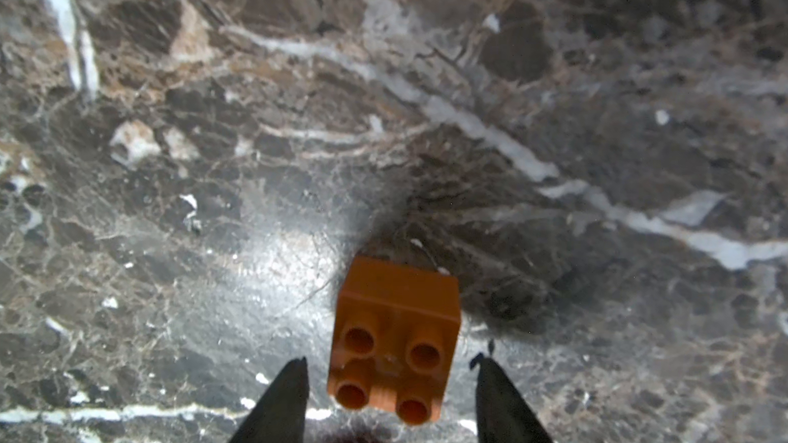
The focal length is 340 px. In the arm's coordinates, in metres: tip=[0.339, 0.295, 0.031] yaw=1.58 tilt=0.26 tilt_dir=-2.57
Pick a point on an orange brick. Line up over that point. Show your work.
Orange brick: pixel (399, 306)
Going straight down, the gripper lands at: (390, 375)
Gap right in the image ≈ 0.002 m
Gap up in the image ≈ 0.023 m
Image right, in the arm's axes = (cos(yaw), sin(yaw)) = (cos(1.58), sin(1.58)) = (-0.009, 1.000)
Image up, in the arm's axes = (-sin(yaw), cos(yaw)) = (-1.000, -0.009)
Move = gap right · image right + gap up · image up = 0.002 · (-0.009, 1.000) + 0.023 · (-1.000, -0.009) = (-0.023, 0.002) m
New position = tip + move = (0.339, 0.295) + (-0.023, 0.002) = (0.316, 0.297) m
Length of the move = √((-0.023)² + 0.002²) = 0.023 m
Lined up to begin with (within 0.02 m)? 0.023 ≥ 0.02, so no
